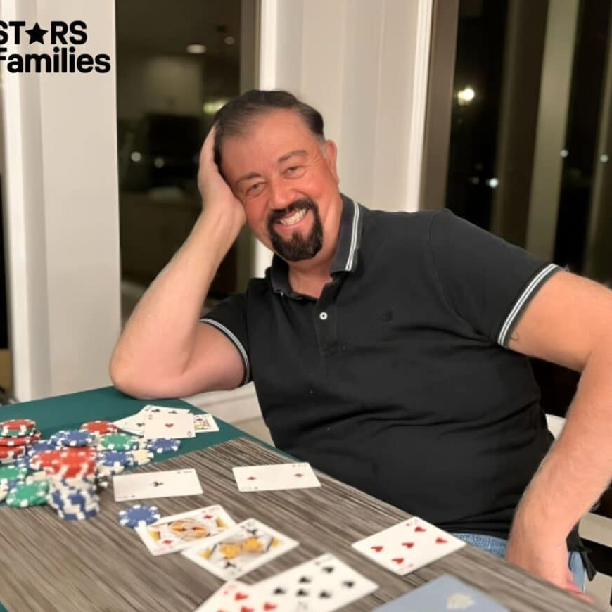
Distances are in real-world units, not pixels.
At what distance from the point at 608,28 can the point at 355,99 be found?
2.90 feet

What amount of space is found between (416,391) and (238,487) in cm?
38

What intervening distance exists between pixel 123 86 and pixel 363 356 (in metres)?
1.42

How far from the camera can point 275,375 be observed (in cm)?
144

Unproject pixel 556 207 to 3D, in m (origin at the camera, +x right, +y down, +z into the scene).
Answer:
(0.92, -0.36, 2.72)

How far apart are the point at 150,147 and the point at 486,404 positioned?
1.64 metres

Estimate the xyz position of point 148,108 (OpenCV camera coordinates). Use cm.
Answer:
(-53, -66, 248)

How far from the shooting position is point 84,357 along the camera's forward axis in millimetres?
2175

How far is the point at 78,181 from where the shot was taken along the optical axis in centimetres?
208

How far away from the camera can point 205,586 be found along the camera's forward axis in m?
0.86

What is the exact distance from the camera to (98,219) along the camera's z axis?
2135mm

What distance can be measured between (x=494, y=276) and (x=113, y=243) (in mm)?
1274

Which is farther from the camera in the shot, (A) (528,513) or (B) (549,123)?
(B) (549,123)

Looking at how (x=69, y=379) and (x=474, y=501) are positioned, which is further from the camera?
(x=69, y=379)

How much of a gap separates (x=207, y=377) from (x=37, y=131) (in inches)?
38.3

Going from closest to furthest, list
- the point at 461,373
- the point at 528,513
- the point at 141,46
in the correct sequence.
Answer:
the point at 528,513 → the point at 461,373 → the point at 141,46

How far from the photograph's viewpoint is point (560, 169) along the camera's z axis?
2684 millimetres

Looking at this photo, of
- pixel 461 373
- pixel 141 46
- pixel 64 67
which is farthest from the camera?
pixel 141 46

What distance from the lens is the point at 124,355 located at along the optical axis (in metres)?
1.48

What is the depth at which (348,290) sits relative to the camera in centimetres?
139

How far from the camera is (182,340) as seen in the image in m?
1.46

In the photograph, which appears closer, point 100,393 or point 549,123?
point 100,393

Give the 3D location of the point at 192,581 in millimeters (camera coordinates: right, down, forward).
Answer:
(-132, 321, 866)
